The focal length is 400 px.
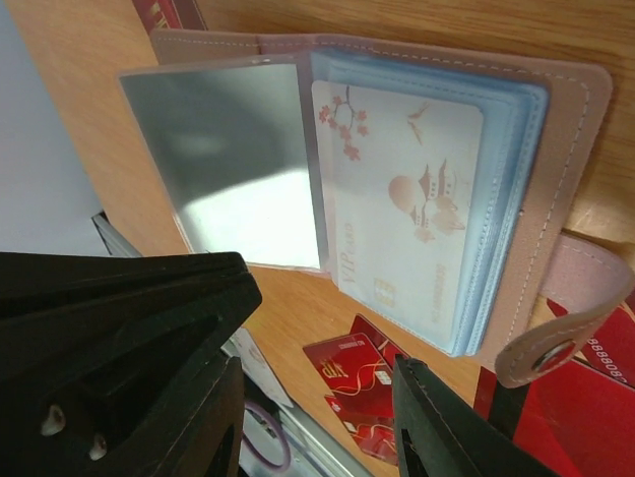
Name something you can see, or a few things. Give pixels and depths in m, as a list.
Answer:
- holder [574, 127]: 0.087 m

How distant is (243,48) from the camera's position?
14.0 centimetres

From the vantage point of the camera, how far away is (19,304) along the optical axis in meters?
0.100

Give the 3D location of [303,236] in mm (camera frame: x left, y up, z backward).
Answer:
(6, 1, -169)

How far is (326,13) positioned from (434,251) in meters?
0.079

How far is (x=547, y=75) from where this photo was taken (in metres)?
0.085

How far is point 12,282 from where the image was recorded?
10.2cm

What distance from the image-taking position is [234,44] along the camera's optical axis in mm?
143

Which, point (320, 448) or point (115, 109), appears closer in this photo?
point (115, 109)

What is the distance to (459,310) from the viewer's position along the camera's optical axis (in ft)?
0.422

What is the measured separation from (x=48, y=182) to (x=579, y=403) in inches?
23.83

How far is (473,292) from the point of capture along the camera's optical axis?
4.77 inches

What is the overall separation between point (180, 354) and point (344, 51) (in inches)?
4.14

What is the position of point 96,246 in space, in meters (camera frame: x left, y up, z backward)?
(0.348, -0.013, -0.622)

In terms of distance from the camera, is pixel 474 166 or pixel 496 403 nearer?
pixel 474 166

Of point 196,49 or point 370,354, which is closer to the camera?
point 196,49

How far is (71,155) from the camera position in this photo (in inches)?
20.68

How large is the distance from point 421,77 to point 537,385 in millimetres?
109
